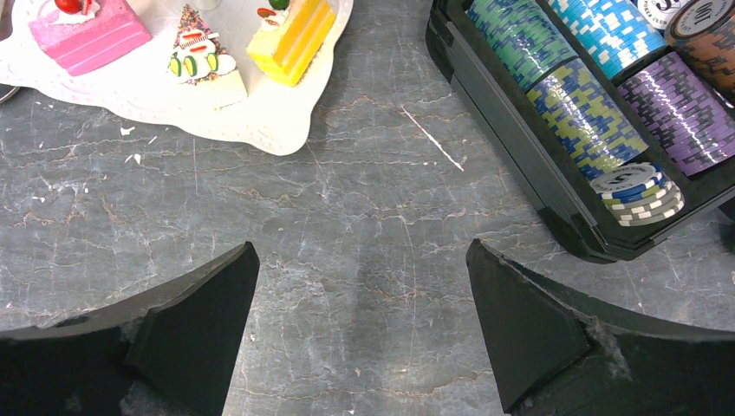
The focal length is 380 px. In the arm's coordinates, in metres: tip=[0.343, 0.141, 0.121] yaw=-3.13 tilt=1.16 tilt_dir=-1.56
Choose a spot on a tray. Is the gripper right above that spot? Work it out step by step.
Tray: pixel (123, 88)
Where the gripper would land: (363, 276)
Gap right in the image ≈ -0.180 m
Gap up in the image ≈ 0.139 m
Image right, in the arm's axes = (cos(yaw), sin(yaw)) = (cos(-3.13), sin(-3.13)) = (-1.000, -0.012)
Image up, in the arm's axes = (-sin(yaw), cos(yaw)) = (0.012, -1.000)
Move = gap right · image right + gap up · image up = -0.180 · (-1.000, -0.012) + 0.139 · (0.012, -1.000) = (0.182, -0.137) m
Target = tip + move = (0.343, 0.141) + (0.182, -0.137) = (0.525, 0.004) m
Distance to move = √(0.182² + (-0.137)²) = 0.228 m
Lined up (within 0.02 m)? 0.228 ≥ 0.02, so no
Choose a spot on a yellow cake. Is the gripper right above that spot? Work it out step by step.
Yellow cake: pixel (287, 41)
Where the gripper would land: (363, 276)
Gap right in the image ≈ -0.051 m
Gap up in the image ≈ 0.155 m
Image right, in the arm's axes = (cos(yaw), sin(yaw)) = (cos(-3.13), sin(-3.13)) = (-1.000, -0.012)
Image up, in the arm's axes = (-sin(yaw), cos(yaw)) = (0.012, -1.000)
Move = gap right · image right + gap up · image up = -0.051 · (-1.000, -0.012) + 0.155 · (0.012, -1.000) = (0.053, -0.154) m
Target = tip + move = (0.343, 0.141) + (0.053, -0.154) = (0.396, -0.013) m
Distance to move = √(0.053² + (-0.154)²) = 0.163 m
Lined up (within 0.02 m)? 0.163 ≥ 0.02, so no
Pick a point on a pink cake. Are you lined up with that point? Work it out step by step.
Pink cake: pixel (85, 43)
Where the gripper would land: (363, 276)
Gap right in the image ≈ -0.200 m
Gap up in the image ≈ 0.163 m
Image right, in the arm's axes = (cos(yaw), sin(yaw)) = (cos(-3.13), sin(-3.13)) = (-1.000, -0.012)
Image up, in the arm's axes = (-sin(yaw), cos(yaw)) = (0.012, -1.000)
Move = gap right · image right + gap up · image up = -0.200 · (-1.000, -0.012) + 0.163 · (0.012, -1.000) = (0.202, -0.161) m
Target = tip + move = (0.343, 0.141) + (0.202, -0.161) = (0.545, -0.020) m
Distance to move = √(0.202² + (-0.161)²) = 0.258 m
Lined up (within 0.02 m)? 0.258 ≥ 0.02, so no
